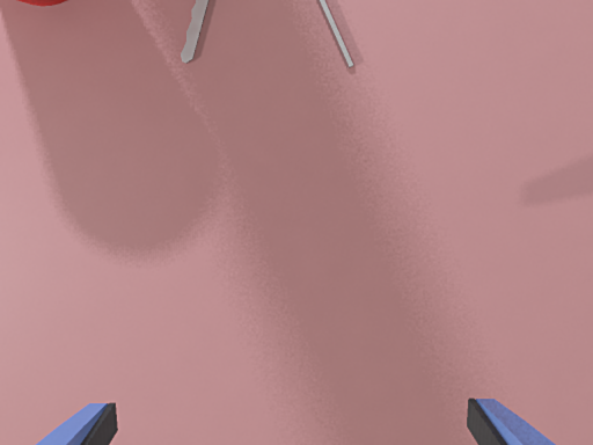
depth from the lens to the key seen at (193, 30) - 21.5 centimeters.
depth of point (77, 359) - 25.0 centimeters.
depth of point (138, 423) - 25.9 centimeters.
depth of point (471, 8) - 21.6 centimeters.
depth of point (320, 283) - 24.3 centimeters.
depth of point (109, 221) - 23.5 centimeters.
